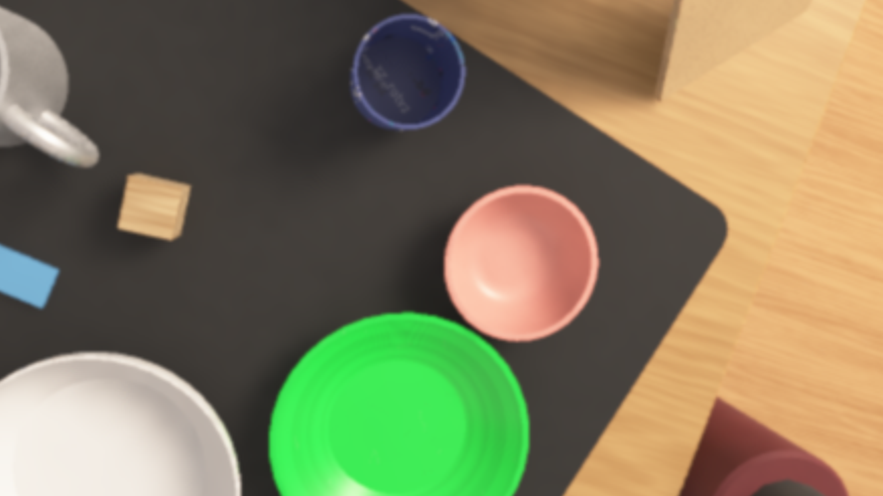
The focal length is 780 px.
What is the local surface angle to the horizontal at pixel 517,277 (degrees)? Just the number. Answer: 0
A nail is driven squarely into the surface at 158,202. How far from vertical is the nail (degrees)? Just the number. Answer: 0
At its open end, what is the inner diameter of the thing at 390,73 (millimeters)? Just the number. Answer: 48
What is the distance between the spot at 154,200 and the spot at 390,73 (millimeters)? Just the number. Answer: 138
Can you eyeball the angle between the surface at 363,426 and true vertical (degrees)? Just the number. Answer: 90
